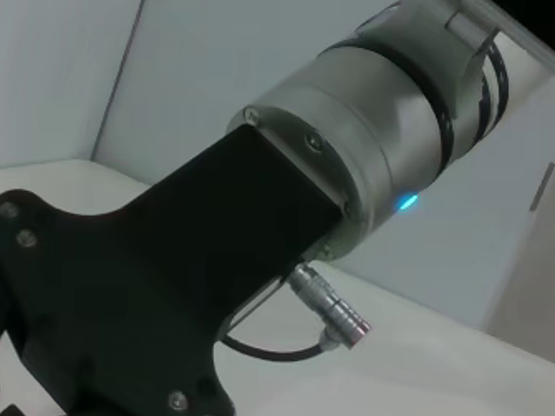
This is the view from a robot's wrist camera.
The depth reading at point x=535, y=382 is 0.789 m.
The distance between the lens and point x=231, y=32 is 0.901 m.
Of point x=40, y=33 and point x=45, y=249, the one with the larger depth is point x=40, y=33.
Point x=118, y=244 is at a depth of 0.281 m.
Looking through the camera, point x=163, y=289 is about 0.278 m away.
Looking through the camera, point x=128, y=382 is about 0.261 m away.
